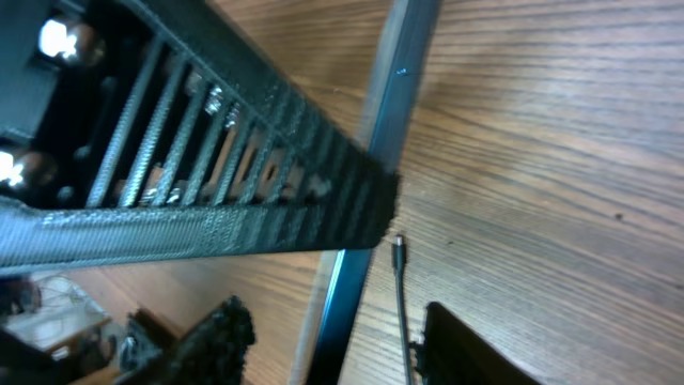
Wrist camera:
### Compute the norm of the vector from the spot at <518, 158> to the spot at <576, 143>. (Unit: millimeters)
about 34 mm

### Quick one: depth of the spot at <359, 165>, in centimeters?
about 6.7 cm

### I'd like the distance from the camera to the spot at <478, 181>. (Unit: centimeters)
about 25.0 cm

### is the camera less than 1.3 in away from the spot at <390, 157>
no

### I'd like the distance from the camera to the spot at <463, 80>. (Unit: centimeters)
about 24.8 cm

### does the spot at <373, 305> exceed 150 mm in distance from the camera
yes

